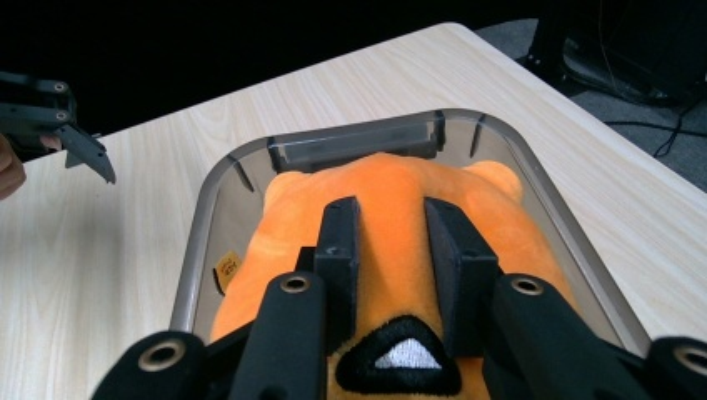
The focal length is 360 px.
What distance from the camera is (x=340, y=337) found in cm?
7.6

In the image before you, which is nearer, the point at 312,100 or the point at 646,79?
the point at 312,100

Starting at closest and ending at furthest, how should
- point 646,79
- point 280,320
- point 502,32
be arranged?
1. point 280,320
2. point 646,79
3. point 502,32

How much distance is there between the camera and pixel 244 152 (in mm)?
195

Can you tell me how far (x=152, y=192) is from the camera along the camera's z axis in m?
0.36

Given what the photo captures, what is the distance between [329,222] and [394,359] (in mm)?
34

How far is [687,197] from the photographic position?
0.977 ft

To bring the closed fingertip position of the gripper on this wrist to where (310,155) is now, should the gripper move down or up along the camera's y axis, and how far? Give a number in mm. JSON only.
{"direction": "up", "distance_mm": 34}

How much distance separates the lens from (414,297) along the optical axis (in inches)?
3.34

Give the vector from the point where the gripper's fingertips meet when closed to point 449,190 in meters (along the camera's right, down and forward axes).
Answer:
(0.025, -0.012, 0.016)

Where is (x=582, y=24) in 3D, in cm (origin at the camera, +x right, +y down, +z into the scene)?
(84.0, -64.6, 130.9)

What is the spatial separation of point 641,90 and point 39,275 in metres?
1.74

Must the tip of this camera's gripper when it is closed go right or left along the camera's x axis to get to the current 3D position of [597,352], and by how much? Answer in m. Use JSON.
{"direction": "right", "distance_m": 0.027}

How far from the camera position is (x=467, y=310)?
0.08 meters

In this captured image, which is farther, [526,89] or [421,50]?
[421,50]

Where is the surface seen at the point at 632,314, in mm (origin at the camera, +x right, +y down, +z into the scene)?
(97, 39, 124)

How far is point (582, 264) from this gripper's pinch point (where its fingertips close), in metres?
0.08

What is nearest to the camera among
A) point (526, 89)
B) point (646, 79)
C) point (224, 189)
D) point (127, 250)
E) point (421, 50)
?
point (224, 189)

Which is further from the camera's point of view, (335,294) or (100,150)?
(100,150)

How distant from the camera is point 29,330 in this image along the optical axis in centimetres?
28.5

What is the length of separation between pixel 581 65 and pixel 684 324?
57.65 inches

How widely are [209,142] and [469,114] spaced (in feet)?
1.00

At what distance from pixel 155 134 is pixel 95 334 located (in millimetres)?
237

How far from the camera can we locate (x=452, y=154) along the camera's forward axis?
20.9cm

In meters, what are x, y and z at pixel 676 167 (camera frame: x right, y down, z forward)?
(1.050, -0.110, 1.165)

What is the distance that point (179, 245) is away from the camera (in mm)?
320

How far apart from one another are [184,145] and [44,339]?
21.7 centimetres
